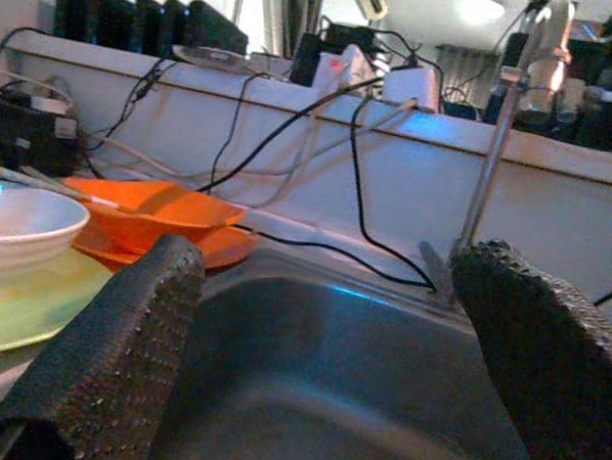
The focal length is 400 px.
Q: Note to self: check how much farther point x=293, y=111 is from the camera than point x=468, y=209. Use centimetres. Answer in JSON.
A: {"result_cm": 7.8}
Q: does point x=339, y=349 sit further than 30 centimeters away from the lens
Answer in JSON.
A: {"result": true}
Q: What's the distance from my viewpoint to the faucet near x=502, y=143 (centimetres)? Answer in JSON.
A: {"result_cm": 44.6}
